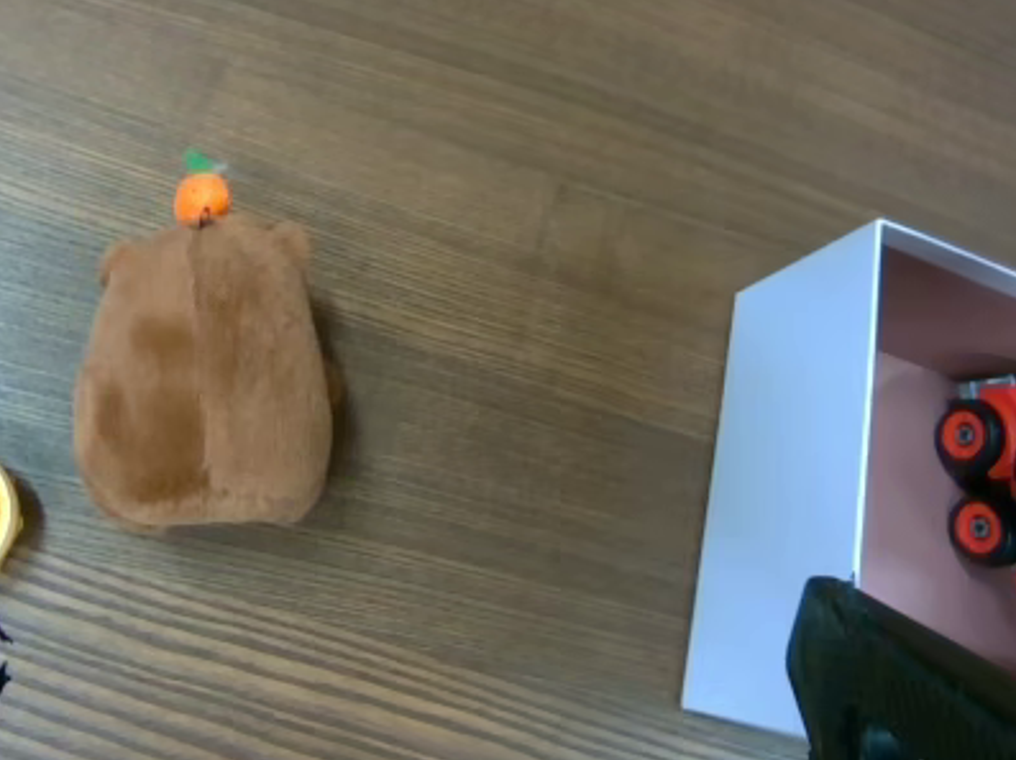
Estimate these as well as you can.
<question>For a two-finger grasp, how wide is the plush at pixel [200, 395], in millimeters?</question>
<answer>That'd be about 78 millimeters.</answer>
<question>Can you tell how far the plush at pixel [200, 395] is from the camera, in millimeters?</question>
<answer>About 252 millimeters from the camera.</answer>
